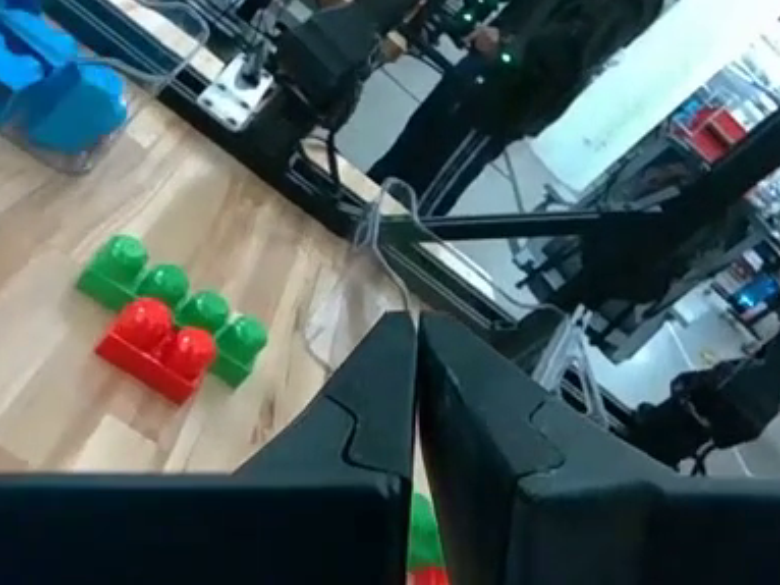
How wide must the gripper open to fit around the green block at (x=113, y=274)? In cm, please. Around 3.1 cm
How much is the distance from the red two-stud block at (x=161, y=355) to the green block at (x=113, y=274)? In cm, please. Around 6.1 cm
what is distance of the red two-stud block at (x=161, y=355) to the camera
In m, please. Around 0.395 m
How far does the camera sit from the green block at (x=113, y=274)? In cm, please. Around 41.1 cm
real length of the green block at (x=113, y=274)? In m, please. Around 0.046 m
